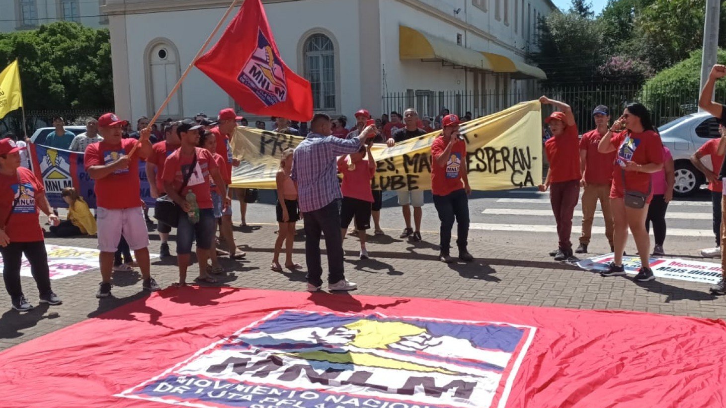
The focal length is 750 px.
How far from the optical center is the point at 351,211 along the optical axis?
907 cm

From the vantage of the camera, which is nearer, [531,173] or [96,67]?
[531,173]

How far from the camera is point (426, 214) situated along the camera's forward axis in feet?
45.1

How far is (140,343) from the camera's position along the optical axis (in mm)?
5907

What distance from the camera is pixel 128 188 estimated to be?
7307 millimetres

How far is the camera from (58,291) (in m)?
7.95

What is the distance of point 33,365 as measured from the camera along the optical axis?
5.47m

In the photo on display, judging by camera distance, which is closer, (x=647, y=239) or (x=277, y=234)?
(x=647, y=239)

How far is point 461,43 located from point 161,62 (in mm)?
12509

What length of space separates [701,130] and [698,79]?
795 centimetres

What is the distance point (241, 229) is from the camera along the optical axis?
39.8ft

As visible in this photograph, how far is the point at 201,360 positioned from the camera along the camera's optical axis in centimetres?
545

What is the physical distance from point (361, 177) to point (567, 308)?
3161 mm

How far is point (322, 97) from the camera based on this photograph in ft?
75.7

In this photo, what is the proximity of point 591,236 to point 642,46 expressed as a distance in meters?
31.0

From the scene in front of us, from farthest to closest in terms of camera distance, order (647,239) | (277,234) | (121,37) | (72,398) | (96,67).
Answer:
(96,67), (121,37), (277,234), (647,239), (72,398)

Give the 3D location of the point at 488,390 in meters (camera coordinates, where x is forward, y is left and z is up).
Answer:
(4.73, -0.79, -1.18)

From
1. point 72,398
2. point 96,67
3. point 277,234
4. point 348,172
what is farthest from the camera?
point 96,67

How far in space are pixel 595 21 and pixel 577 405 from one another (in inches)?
1823

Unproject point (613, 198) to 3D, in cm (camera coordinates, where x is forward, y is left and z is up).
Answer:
(761, -257, 6)

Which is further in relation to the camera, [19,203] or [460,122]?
[460,122]

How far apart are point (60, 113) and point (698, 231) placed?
26.4 m

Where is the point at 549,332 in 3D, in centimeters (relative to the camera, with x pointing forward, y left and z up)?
(588, -147, -101)
